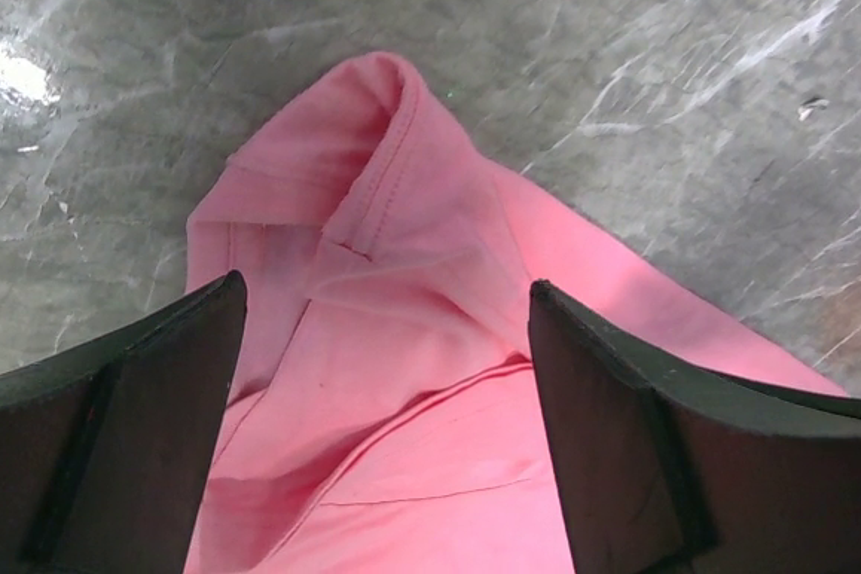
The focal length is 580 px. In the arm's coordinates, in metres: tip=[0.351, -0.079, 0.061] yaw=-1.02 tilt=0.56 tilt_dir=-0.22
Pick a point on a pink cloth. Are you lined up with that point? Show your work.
Pink cloth: pixel (382, 448)
Going straight down, the gripper lands at: (348, 236)
Error right in the image ≈ 0.013 m
Error up in the image ≈ -0.109 m
Image right, in the arm's axes = (cos(yaw), sin(yaw)) = (cos(-1.02), sin(-1.02)) = (0.523, -0.852)
Image up, in the arm's axes = (-sin(yaw), cos(yaw)) = (0.852, 0.523)
Move = error right · image right + error up · image up = 0.013 · (0.523, -0.852) + (-0.109) · (0.852, 0.523) = (-0.086, -0.068) m
Goal = tip + move = (0.351, -0.079) + (-0.086, -0.068) = (0.265, -0.147) m
Distance to move = √((-0.086)² + (-0.068)²) = 0.110 m
Lined up (within 0.02 m)? 0.110 ≥ 0.02, so no
